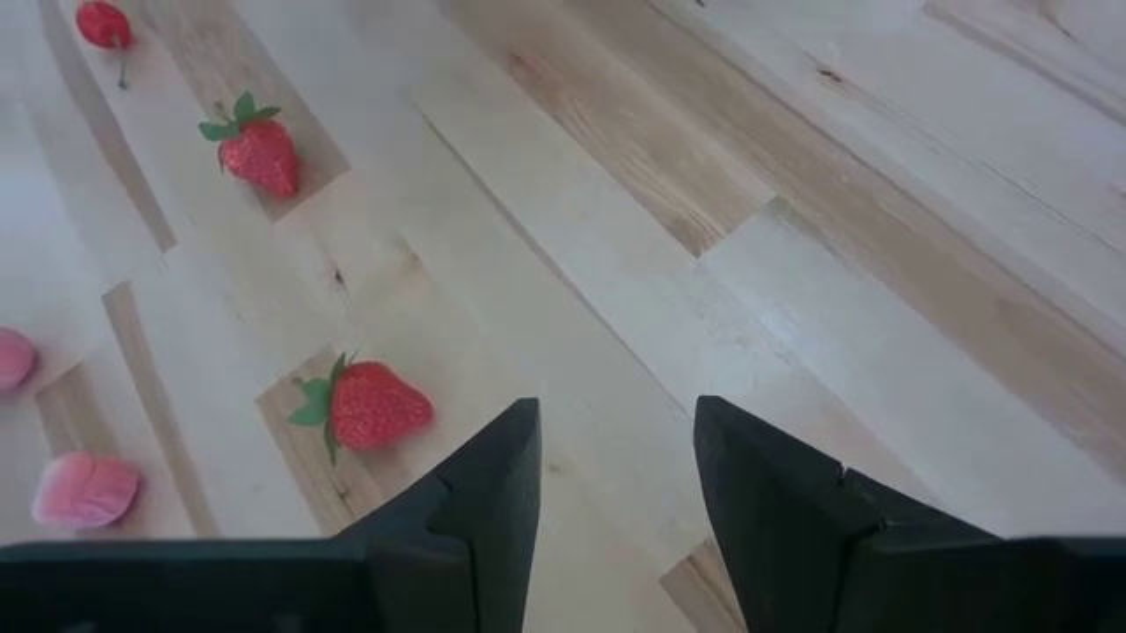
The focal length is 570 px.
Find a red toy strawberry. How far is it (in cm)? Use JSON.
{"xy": [255, 143], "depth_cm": 25.8}
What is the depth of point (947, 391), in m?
0.193
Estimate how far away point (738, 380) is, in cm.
20.7
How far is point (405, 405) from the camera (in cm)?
21.1
